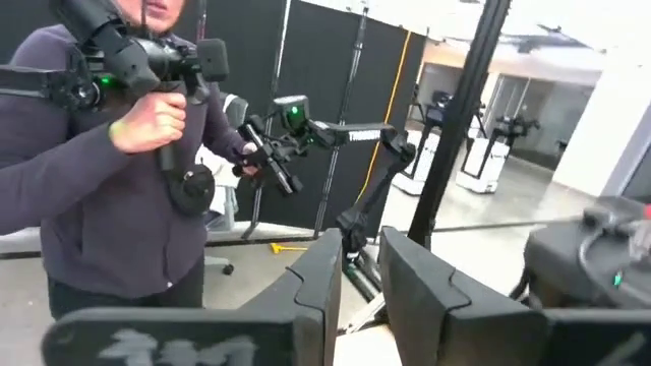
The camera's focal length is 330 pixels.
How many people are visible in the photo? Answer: One person
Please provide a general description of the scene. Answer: A person in a dark purple-grey top stands on the left, holding black handheld devices connected to jointed mechanical arms. Dark gripper jaws occupy the foreground, and black partition panels stand behind the person. Farther back on the right, white-based machines with black upper parts stand on a grey floor in a bright room.
Work out how far the point at [326, 160] is from the camera's viewpoint. Answer: 2.48 m.
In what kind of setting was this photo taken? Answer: An indoor robotics workspace
